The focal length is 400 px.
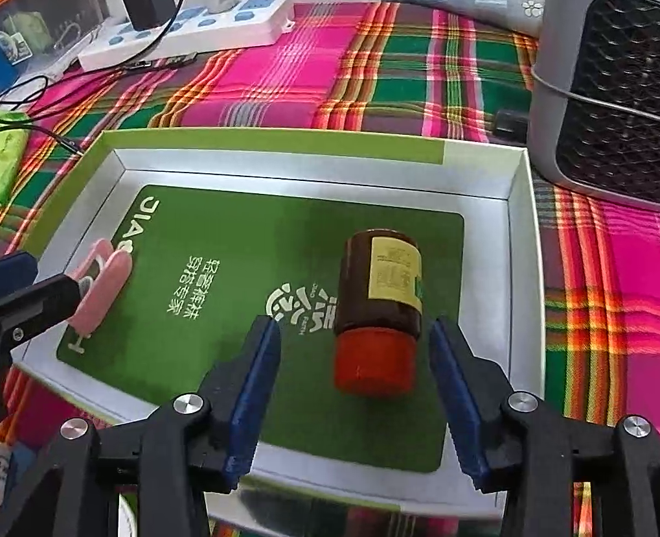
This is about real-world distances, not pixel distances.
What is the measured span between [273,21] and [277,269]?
0.822 feet

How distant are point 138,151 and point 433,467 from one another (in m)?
0.227

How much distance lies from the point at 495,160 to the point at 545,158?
0.032 meters

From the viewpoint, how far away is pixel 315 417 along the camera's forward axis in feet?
0.468

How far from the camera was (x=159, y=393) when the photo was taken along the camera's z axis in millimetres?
154

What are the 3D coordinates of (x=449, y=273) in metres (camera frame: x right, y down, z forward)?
(0.051, 0.003, 0.166)

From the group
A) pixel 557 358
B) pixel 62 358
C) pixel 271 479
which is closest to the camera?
pixel 271 479

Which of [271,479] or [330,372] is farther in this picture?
[330,372]

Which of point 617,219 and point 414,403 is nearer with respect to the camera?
point 414,403

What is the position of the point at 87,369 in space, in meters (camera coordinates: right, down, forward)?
(-0.117, 0.051, 0.162)

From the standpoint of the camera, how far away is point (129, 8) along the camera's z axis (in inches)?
12.26

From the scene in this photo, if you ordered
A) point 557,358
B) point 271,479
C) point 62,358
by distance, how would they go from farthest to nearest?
point 62,358
point 557,358
point 271,479

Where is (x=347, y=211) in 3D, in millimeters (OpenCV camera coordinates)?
(8, -28, 191)

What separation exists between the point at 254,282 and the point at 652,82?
0.643ft

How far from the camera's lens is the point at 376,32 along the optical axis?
0.307 m

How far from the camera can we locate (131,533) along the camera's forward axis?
0.098 m

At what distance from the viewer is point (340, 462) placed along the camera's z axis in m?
0.133

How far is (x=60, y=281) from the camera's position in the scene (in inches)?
5.28

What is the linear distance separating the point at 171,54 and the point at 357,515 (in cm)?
39.8

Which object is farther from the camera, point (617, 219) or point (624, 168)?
point (617, 219)

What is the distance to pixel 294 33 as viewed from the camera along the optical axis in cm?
32.1

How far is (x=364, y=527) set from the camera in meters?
0.119

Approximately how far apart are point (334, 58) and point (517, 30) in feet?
0.552
